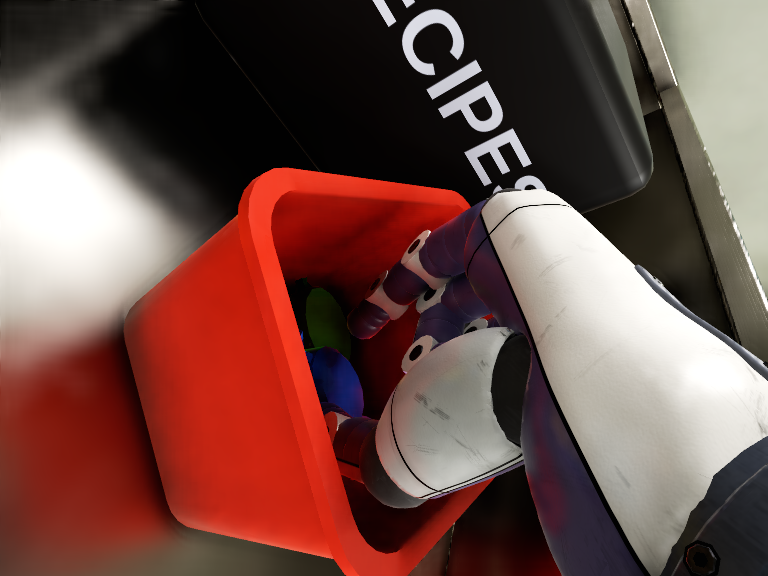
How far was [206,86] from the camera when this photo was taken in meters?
0.25

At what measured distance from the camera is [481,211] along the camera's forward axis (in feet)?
0.46

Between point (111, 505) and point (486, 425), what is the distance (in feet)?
0.43

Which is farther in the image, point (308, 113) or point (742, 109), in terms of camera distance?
point (742, 109)

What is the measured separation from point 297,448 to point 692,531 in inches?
3.32

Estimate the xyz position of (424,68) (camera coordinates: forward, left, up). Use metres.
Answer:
(0.234, -0.019, 0.101)

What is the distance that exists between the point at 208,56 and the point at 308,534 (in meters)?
0.23

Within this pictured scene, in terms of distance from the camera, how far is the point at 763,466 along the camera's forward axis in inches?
2.42

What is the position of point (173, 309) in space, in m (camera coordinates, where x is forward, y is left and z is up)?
(0.150, 0.062, -0.006)

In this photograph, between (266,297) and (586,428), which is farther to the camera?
(266,297)

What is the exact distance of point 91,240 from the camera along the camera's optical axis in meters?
0.18

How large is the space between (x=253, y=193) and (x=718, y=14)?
567mm

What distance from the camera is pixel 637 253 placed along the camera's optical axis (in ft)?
1.24

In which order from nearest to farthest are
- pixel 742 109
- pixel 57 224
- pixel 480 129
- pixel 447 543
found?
1. pixel 57 224
2. pixel 480 129
3. pixel 447 543
4. pixel 742 109

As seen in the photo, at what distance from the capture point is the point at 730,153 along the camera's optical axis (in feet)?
1.87

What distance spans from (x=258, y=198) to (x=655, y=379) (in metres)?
0.09

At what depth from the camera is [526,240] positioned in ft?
0.37

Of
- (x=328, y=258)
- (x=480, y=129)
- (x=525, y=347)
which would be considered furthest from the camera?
(x=480, y=129)

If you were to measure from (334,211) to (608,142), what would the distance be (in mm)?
146

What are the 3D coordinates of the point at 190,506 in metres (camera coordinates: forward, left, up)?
(0.159, 0.060, -0.068)

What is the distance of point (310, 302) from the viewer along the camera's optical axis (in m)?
0.23

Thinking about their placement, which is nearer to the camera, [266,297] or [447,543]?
[266,297]

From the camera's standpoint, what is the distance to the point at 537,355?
91mm
